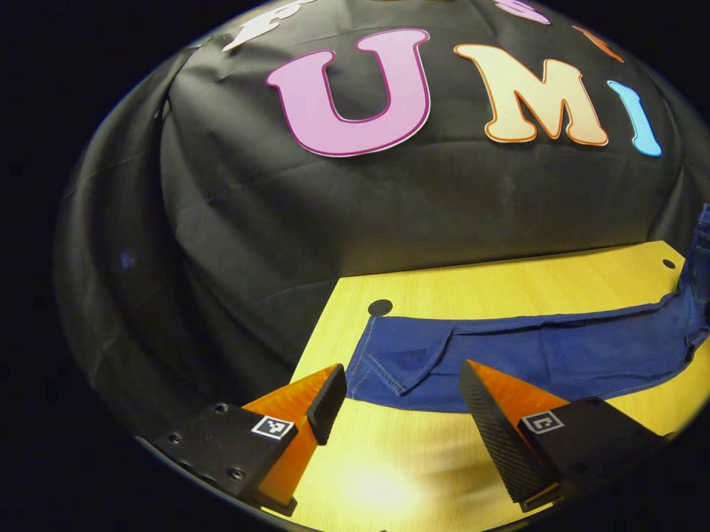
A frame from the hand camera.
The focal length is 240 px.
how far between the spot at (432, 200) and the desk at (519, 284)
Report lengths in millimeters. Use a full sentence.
A straight line from the spot at (432, 200) to the desk at (519, 284) would be 277 mm long.

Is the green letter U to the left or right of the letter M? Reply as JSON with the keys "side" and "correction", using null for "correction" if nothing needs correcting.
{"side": "left", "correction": "The letter U is pinkish purple, not green."}

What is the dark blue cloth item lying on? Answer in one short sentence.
It is lying on a light wooden tabletop.

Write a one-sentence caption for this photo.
A gripper with two orange and black fingers reaches toward a dark blue garment on a wooden table in front of a black curtain with colourful letters.

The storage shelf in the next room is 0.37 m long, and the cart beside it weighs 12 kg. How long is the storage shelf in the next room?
0.37 m

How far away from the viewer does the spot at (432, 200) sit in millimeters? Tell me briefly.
The scene depth at the spot at (432, 200) is 438 mm.

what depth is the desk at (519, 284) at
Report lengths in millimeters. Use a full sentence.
Relative to the camera, the desk at (519, 284) sits at a depth of 411 mm.

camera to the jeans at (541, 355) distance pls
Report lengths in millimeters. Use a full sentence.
In this image, the depth of the jeans at (541, 355) is roughly 244 mm.

